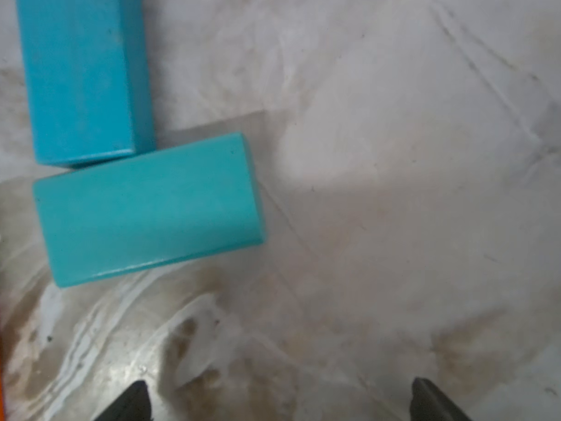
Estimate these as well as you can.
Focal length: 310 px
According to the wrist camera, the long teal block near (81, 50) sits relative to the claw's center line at 8.9 centimetres up.
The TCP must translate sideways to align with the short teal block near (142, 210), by 3.9 centimetres to the left.
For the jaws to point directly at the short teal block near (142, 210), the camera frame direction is up.
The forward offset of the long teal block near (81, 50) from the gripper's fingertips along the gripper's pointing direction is 3.0 centimetres.
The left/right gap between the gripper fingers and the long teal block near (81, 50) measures 5.5 centimetres to the left.
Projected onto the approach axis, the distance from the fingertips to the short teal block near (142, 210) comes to 1.4 centimetres.
